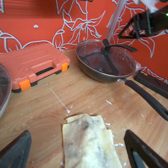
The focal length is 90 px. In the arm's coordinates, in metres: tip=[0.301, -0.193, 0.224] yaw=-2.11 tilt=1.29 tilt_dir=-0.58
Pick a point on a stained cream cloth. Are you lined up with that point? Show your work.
Stained cream cloth: pixel (88, 139)
Going straight down, the gripper lands at: (65, 167)
Error right in the picture ≈ 0.056 m
Error up in the picture ≈ 0.051 m
Picture right, in the arm's axes = (cos(yaw), sin(yaw)) = (cos(-2.11), sin(-2.11)) = (-0.513, -0.858)
Picture up, in the arm's axes = (-sin(yaw), cos(yaw)) = (0.858, -0.513)
Move = error right × picture right + error up × picture up = 0.056 × (-0.513, -0.858) + 0.051 × (0.858, -0.513) = (0.015, -0.074) m
Target = tip + move = (0.301, -0.193) + (0.015, -0.074) = (0.316, -0.267) m
Distance to move = √(0.015² + (-0.074)²) = 0.076 m
Lined up (within 0.02 m)? 0.076 ≥ 0.02, so no
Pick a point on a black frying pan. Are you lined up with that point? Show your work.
Black frying pan: pixel (94, 74)
Going straight down, the gripper lands at: (65, 167)
Error right in the picture ≈ 0.094 m
Error up in the picture ≈ 0.281 m
Picture right, in the arm's axes = (cos(yaw), sin(yaw)) = (cos(-2.11), sin(-2.11)) = (-0.513, -0.858)
Picture up, in the arm's axes = (-sin(yaw), cos(yaw)) = (0.858, -0.513)
Move = error right × picture right + error up × picture up = 0.094 × (-0.513, -0.858) + 0.281 × (0.858, -0.513) = (0.193, -0.225) m
Target = tip + move = (0.301, -0.193) + (0.193, -0.225) = (0.494, -0.418) m
Distance to move = √(0.193² + (-0.225)²) = 0.296 m
Lined up (within 0.02 m)? 0.296 ≥ 0.02, so no
